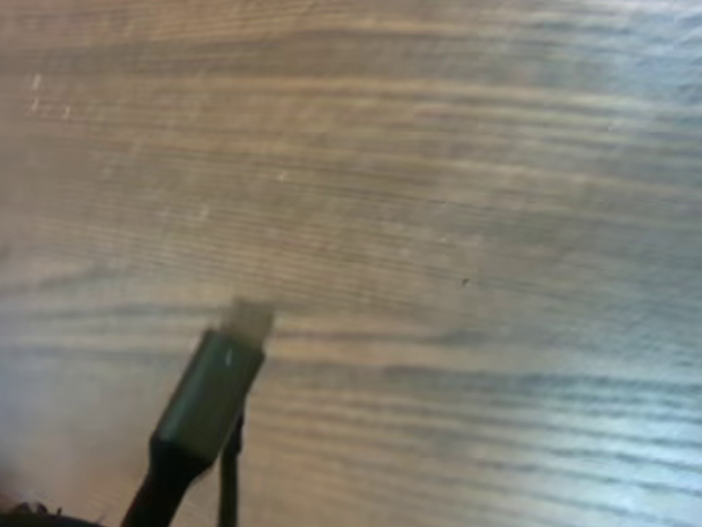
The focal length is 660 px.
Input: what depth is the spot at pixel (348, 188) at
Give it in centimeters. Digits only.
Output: 21.6
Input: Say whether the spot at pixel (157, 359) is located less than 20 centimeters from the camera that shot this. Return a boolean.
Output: false
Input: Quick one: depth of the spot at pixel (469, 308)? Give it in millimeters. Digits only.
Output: 205
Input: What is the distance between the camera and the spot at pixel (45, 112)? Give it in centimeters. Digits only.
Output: 29.1
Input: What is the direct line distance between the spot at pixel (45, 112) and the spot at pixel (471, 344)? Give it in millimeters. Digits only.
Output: 205
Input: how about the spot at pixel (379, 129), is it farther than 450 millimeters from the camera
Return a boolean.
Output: false
